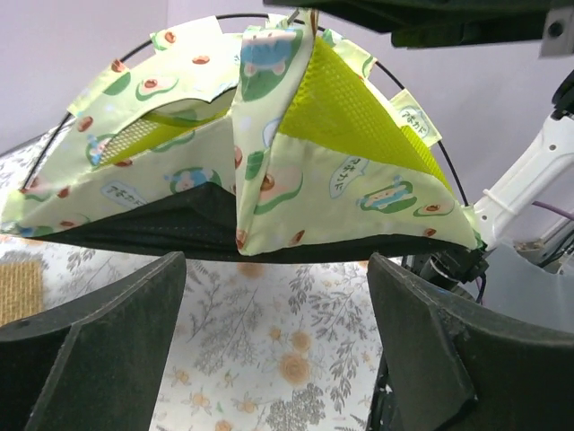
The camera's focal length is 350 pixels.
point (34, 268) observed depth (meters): 0.47
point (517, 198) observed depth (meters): 0.47
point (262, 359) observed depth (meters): 0.46
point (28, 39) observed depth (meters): 0.59
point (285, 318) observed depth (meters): 0.51
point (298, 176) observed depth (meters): 0.22
